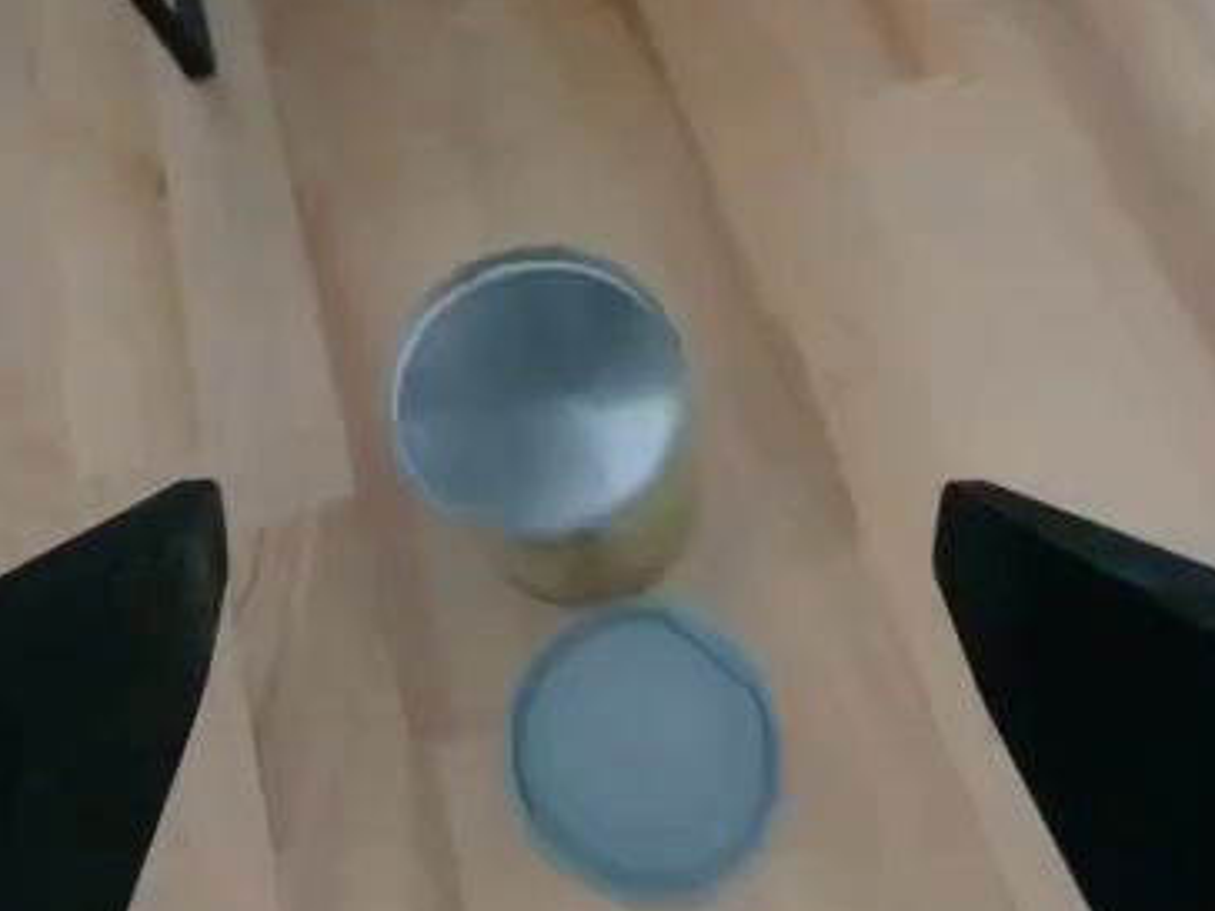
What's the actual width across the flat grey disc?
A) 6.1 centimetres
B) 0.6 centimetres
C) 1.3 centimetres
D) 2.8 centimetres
A
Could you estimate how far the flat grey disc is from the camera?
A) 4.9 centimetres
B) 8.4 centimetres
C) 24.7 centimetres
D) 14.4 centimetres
C
